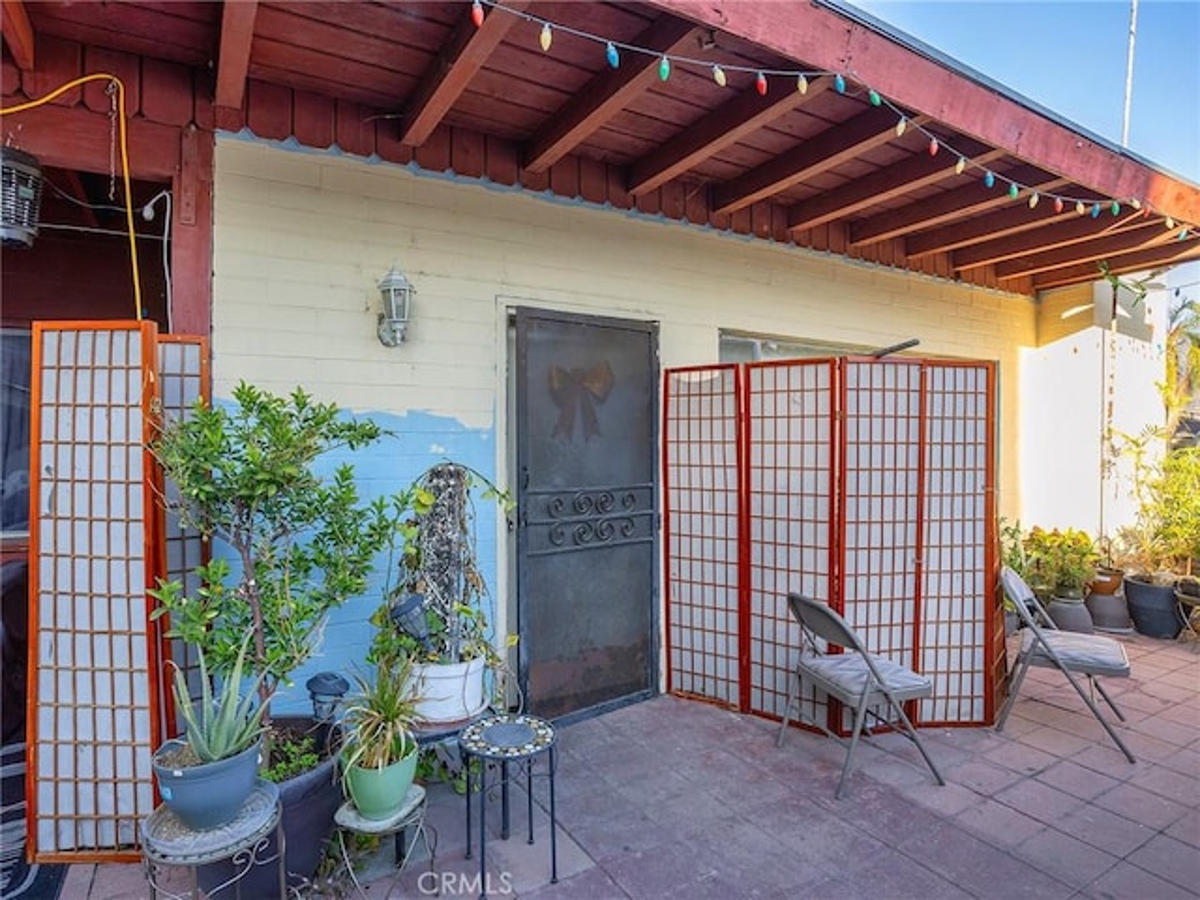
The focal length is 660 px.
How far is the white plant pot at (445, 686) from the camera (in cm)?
228.1
